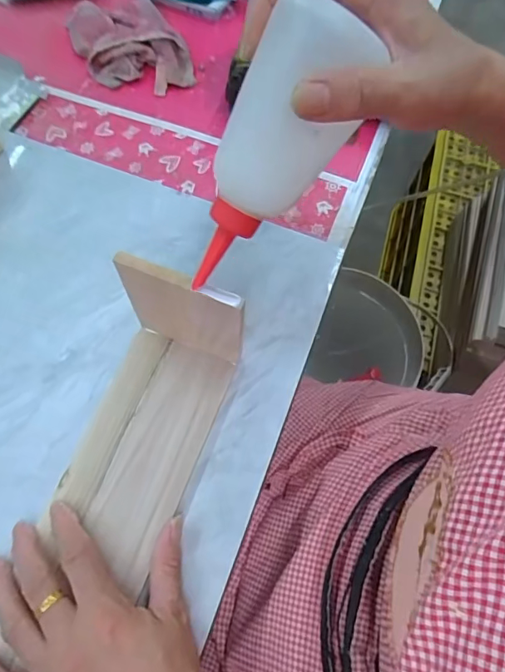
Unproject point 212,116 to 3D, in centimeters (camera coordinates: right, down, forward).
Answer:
(-4.4, -24.3, 51.4)

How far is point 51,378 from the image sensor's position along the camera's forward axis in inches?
15.02

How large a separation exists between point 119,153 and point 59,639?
0.429 metres

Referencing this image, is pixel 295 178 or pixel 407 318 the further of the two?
pixel 407 318

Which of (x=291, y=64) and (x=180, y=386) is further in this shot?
(x=180, y=386)

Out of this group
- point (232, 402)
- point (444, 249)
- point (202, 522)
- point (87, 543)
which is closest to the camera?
point (87, 543)

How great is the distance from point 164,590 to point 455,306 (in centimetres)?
62.4

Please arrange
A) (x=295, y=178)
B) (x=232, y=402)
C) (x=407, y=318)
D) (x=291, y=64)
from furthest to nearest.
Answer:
1. (x=407, y=318)
2. (x=232, y=402)
3. (x=295, y=178)
4. (x=291, y=64)

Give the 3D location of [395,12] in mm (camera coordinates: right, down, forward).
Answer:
(67, -152, 219)

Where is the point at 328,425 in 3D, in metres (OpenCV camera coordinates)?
(0.072, 0.085, 0.453)

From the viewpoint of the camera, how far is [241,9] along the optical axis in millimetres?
580

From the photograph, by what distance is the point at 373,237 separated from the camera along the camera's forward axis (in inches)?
50.13

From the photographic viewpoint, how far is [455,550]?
195mm

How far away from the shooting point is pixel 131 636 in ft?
0.921

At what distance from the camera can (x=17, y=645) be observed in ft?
0.939

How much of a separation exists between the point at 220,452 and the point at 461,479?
19.6cm

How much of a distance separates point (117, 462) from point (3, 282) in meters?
0.194

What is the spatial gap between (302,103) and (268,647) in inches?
14.34

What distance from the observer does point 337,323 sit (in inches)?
46.14

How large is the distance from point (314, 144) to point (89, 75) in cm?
41.7

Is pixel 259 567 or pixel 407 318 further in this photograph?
pixel 407 318

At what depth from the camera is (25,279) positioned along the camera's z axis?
1.350 ft

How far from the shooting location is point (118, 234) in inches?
16.87
